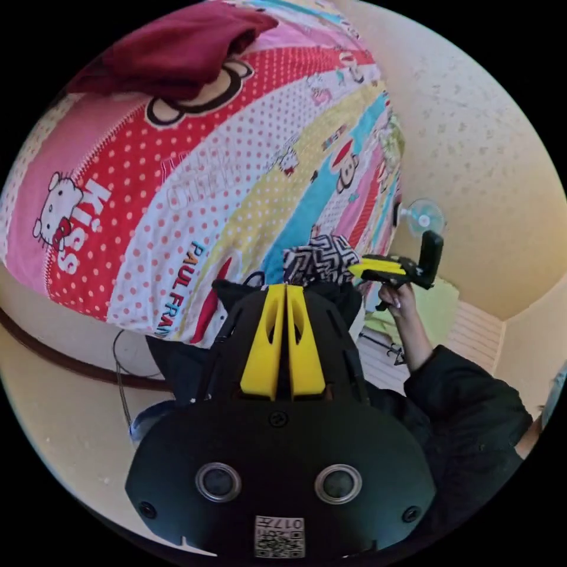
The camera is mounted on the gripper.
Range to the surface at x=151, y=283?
approx. 18.8 cm
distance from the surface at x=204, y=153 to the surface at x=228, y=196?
approx. 8.1 cm
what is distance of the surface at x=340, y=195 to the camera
approx. 47.2 cm
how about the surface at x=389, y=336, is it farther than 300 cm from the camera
no
